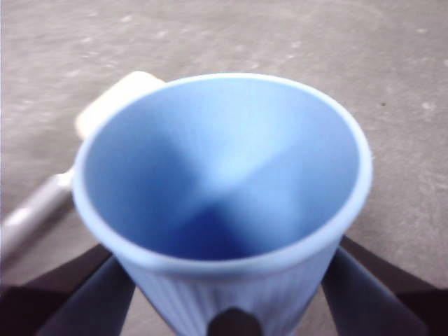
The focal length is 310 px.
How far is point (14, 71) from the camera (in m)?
0.391
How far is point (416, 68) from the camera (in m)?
0.335
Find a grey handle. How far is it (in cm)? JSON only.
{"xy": [26, 218], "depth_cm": 22.1}
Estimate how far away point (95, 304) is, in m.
0.089
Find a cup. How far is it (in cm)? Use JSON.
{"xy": [222, 185], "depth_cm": 13.2}
